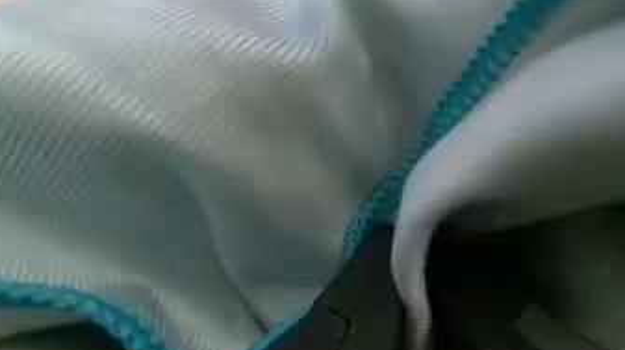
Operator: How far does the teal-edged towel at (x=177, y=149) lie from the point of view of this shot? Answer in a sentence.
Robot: The range from the camera to the teal-edged towel at (x=177, y=149) is 11.1 cm.
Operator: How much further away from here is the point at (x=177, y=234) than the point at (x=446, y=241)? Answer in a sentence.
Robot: The depth gap between the point at (x=446, y=241) and the farther point at (x=177, y=234) is 2.8 cm.
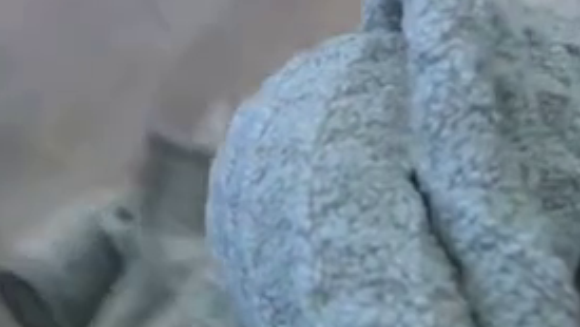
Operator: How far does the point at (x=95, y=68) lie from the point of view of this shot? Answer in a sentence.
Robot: The range from the camera to the point at (x=95, y=68) is 26.5 cm.
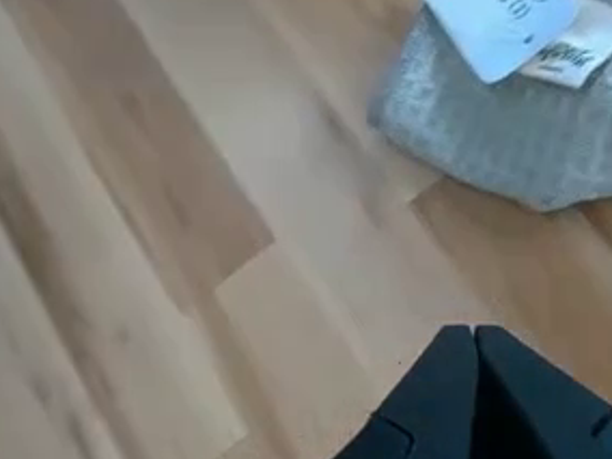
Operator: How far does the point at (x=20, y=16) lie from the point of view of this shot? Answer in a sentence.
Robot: The range from the camera to the point at (x=20, y=16) is 31.6 cm.
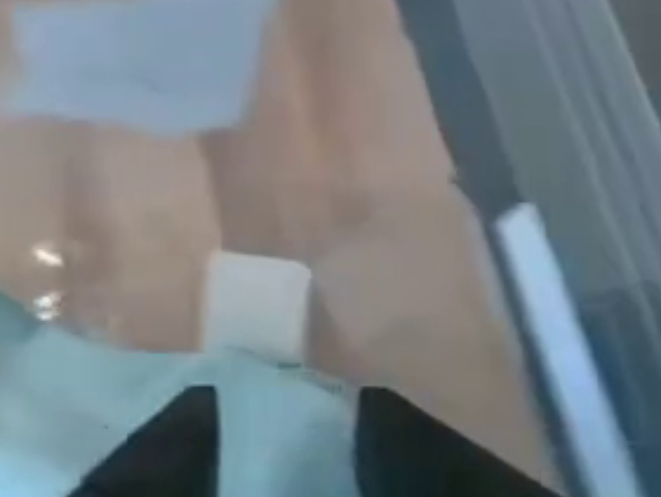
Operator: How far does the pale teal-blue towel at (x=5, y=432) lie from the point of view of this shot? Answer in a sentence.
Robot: The range from the camera to the pale teal-blue towel at (x=5, y=432) is 21.2 cm.
